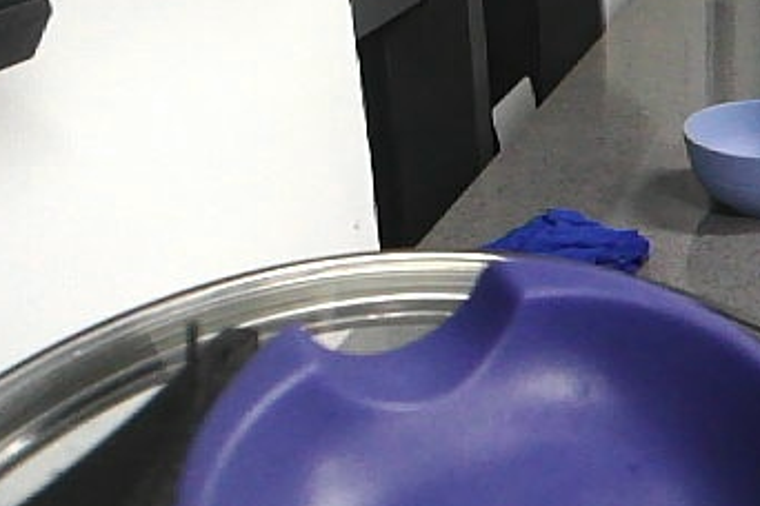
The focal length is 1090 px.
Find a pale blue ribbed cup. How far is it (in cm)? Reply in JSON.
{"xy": [743, 165], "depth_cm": 91.2}
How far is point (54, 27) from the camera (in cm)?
51.0
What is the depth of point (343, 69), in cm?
80.6
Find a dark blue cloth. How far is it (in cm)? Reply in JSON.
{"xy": [558, 231], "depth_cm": 87.4}
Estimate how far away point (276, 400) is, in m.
0.094
